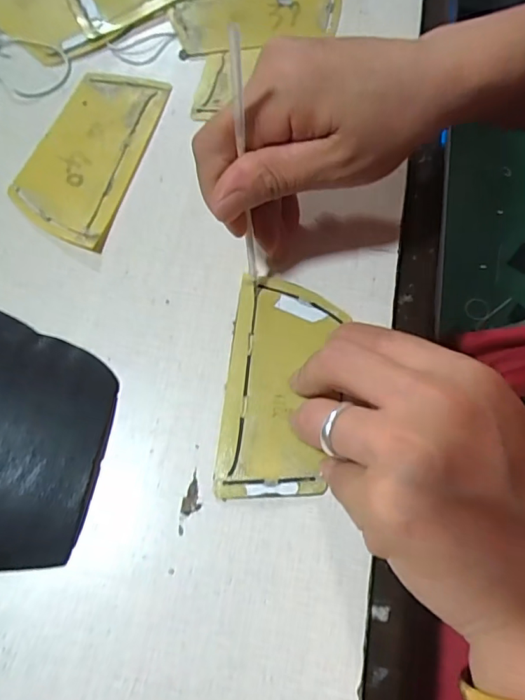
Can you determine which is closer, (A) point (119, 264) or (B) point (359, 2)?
(A) point (119, 264)

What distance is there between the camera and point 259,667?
0.212m

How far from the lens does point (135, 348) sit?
0.260m

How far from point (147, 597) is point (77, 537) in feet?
0.138

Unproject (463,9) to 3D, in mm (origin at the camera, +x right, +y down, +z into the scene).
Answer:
(527, -893, 1264)

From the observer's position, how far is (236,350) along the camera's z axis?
0.259 metres

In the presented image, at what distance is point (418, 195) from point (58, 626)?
0.951 ft

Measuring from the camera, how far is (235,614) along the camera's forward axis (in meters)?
0.219

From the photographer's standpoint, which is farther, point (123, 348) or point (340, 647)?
point (123, 348)

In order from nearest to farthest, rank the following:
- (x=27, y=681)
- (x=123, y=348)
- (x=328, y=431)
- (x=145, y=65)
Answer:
(x=328, y=431) → (x=27, y=681) → (x=123, y=348) → (x=145, y=65)

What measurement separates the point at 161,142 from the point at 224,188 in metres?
0.115

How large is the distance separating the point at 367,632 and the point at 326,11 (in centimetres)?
37.3

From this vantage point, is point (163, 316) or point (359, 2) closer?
point (163, 316)

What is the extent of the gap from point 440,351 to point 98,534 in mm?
173

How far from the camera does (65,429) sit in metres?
0.243

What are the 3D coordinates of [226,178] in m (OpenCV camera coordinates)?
(-0.015, -0.074, 0.210)

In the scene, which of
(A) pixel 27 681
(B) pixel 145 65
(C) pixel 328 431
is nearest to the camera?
(C) pixel 328 431

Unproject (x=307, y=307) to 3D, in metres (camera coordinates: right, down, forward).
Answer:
(0.024, -0.023, 0.264)

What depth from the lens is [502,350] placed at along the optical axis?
1.134 ft

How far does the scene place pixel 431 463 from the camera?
6.23 inches

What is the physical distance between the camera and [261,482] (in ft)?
0.768

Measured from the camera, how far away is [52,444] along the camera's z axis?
24.1cm

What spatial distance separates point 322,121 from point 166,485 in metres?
0.178
